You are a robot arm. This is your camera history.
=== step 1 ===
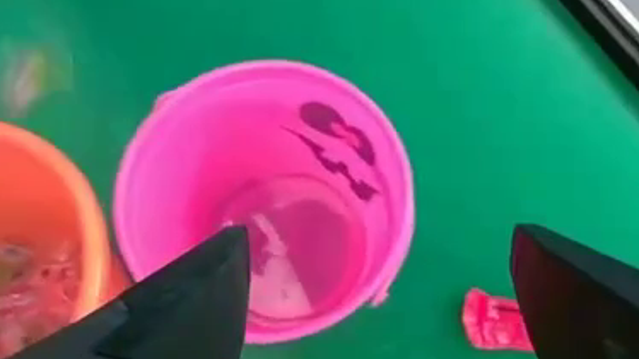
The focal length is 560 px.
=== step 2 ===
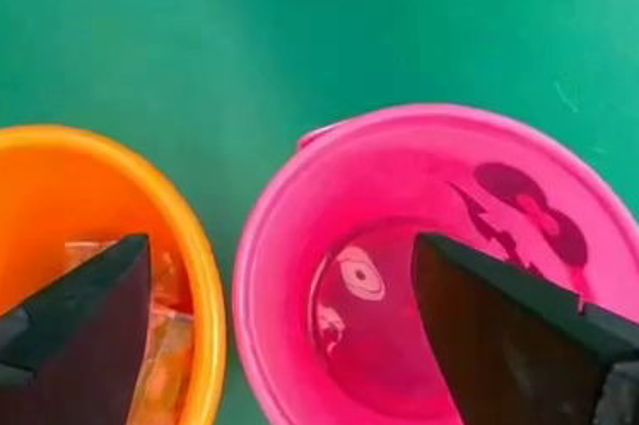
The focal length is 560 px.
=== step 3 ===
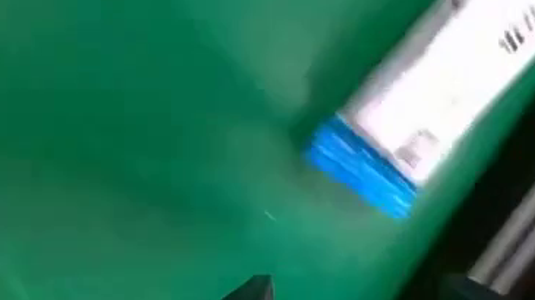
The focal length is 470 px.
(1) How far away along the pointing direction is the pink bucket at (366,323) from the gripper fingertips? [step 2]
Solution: Approximately 6.3 inches
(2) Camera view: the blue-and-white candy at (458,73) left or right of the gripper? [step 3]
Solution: Right
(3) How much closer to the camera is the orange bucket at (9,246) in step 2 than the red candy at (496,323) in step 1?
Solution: 2.1 inches
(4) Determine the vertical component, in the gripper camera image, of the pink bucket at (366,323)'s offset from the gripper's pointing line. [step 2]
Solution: Down: 5.3 inches
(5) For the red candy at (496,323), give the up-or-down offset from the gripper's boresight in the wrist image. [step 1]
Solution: Down: 6.4 inches
